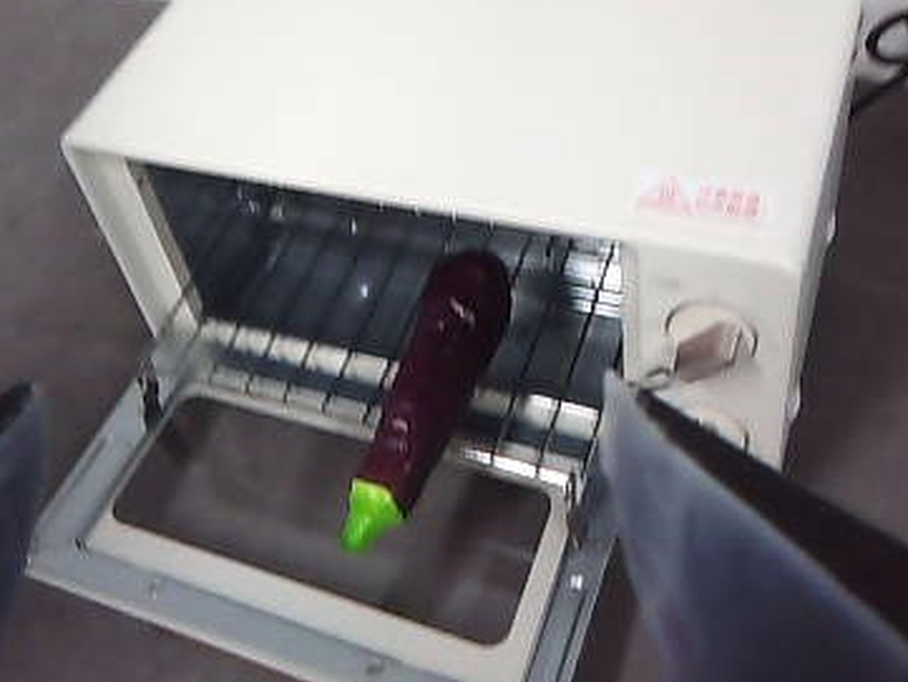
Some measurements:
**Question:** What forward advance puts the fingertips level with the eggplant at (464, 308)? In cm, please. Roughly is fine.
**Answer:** 38 centimeters

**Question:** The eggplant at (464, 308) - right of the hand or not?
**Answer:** yes

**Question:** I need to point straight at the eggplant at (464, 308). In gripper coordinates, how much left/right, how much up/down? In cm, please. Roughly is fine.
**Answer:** 6 centimeters right; 18 centimeters down

